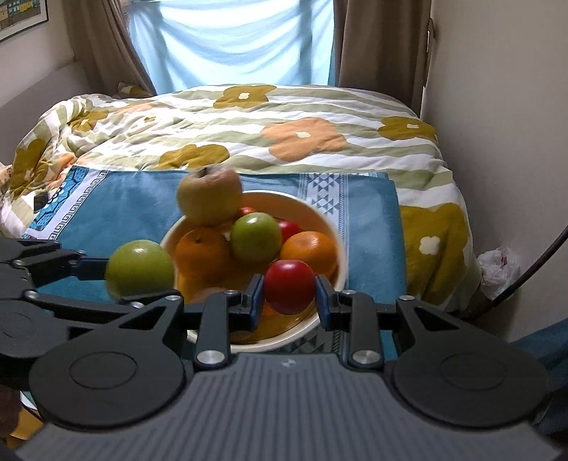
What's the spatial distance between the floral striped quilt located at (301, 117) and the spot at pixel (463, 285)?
Just about 80.5 cm.
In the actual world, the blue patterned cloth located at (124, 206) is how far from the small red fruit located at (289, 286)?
Close to 37.0 cm.
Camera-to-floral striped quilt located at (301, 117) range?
Depth: 97.2 cm.
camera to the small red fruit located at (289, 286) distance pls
The camera is 13.1 cm from the small red fruit located at (289, 286).
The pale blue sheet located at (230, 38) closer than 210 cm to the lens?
Yes
